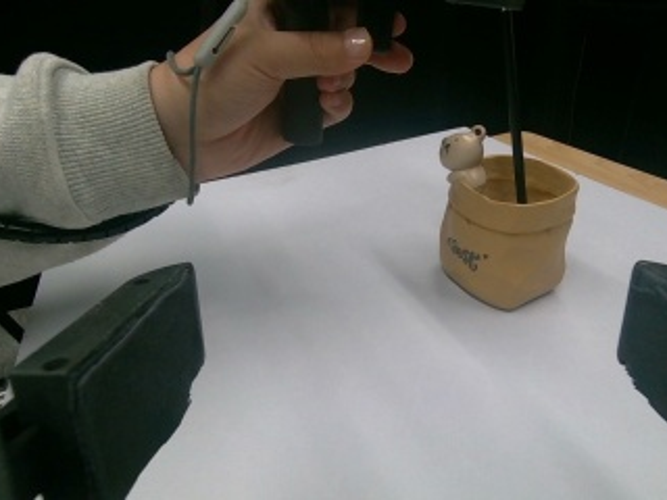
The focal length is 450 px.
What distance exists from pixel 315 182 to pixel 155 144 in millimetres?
255

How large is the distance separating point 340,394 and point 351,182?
0.28 m

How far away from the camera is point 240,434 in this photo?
0.23 m

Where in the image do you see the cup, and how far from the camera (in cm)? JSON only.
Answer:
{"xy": [505, 244], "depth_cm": 25.9}

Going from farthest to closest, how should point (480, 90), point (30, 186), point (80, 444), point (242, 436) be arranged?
point (480, 90), point (30, 186), point (242, 436), point (80, 444)

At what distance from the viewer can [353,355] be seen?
265mm

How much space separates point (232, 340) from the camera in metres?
0.29

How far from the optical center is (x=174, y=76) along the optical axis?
0.776ft

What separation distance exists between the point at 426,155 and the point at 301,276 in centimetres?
26.9

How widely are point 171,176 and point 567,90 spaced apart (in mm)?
1401

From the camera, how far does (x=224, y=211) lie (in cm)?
44.7

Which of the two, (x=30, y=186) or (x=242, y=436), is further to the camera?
(x=30, y=186)

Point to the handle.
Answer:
(515,107)

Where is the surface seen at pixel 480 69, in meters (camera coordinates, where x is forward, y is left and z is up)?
(1.157, -0.386, 0.473)

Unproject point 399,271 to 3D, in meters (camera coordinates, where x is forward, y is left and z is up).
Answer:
(0.332, -0.049, -0.016)

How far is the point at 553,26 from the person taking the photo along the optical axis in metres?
1.20

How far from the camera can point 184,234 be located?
41.2 cm

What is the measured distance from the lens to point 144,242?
1.329 ft

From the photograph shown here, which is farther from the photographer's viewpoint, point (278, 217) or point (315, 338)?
point (278, 217)
